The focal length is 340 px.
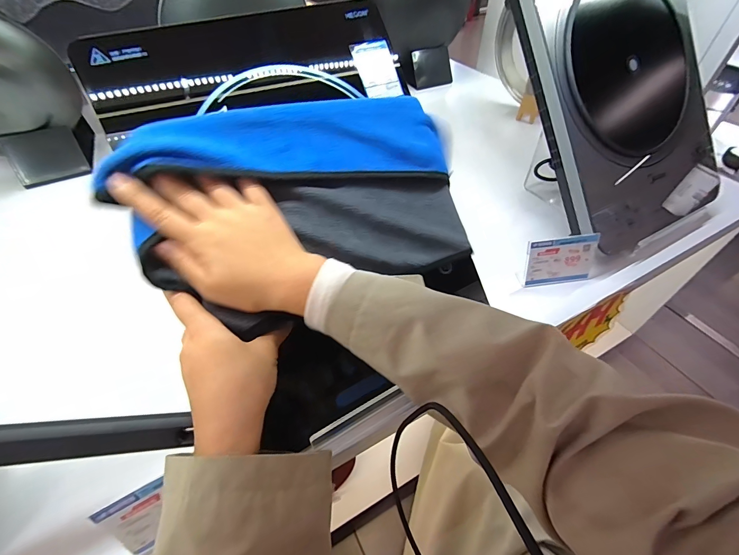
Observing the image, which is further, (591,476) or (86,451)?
(86,451)

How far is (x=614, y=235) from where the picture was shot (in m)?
0.47

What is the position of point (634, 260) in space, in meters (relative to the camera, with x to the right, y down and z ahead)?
(0.394, -0.025, 0.501)

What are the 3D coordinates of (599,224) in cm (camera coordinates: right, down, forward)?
(30.9, -7.2, 45.4)

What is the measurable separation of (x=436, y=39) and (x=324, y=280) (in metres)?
0.96

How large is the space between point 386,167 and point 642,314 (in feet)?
2.88

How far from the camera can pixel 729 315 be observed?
105.1 centimetres

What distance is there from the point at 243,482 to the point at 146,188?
0.24 m

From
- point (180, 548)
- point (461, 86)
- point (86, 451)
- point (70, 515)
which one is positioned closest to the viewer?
point (180, 548)

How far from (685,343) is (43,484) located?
4.617 feet

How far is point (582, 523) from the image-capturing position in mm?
209

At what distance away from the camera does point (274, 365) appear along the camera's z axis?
274 mm

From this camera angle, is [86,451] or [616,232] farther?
[616,232]

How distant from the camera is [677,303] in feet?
3.49

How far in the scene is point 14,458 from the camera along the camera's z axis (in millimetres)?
246

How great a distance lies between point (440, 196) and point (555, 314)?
0.30 metres

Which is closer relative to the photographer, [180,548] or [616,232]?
[180,548]

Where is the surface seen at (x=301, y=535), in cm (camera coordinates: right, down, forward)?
(-4.8, 17.9, 23.4)

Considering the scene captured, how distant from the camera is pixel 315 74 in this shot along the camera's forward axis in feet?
1.11

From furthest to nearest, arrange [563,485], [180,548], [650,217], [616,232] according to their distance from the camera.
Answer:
[650,217] > [616,232] > [563,485] > [180,548]

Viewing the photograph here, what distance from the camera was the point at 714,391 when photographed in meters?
0.90

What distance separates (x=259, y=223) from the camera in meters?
0.30

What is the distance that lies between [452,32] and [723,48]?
23.47 inches
